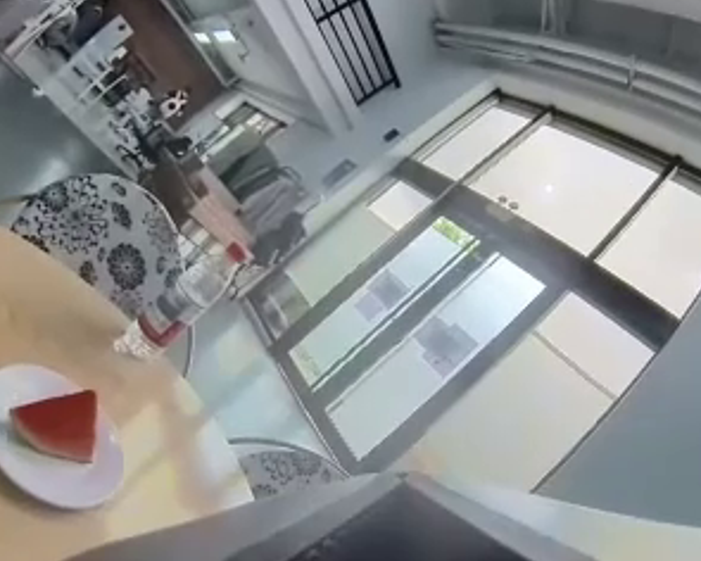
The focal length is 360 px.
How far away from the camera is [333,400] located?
114.84 inches

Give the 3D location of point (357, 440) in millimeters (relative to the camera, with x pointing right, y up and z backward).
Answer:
(35, -1251, -2646)

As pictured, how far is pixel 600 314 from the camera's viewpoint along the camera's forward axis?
88.75 inches

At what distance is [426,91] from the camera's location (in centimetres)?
416.0

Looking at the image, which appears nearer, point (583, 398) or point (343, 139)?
point (583, 398)

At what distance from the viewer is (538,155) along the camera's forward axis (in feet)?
10.853

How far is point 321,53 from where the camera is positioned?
3.770 meters

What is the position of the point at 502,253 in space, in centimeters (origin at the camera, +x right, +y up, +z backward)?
(129.7, 24.6, -289.0)

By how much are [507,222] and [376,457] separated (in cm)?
228.5

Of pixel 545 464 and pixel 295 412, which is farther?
pixel 295 412

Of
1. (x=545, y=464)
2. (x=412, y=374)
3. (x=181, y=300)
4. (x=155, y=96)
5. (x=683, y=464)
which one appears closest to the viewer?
(x=181, y=300)

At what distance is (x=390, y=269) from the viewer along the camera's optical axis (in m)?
3.329

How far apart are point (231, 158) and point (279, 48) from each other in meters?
1.432

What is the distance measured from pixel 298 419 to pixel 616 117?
13.996 ft

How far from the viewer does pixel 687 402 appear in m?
1.464

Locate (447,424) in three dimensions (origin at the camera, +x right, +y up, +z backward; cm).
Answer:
(68.4, -103.9, -238.6)

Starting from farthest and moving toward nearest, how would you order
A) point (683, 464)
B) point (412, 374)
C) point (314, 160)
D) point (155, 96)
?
point (155, 96) → point (314, 160) → point (412, 374) → point (683, 464)

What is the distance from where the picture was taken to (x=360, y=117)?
4354mm

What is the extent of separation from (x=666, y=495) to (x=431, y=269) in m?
2.435

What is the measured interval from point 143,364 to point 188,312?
0.105 metres

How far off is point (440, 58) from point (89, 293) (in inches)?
209.30

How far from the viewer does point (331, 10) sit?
371.8 cm

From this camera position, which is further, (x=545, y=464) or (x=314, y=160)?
(x=314, y=160)
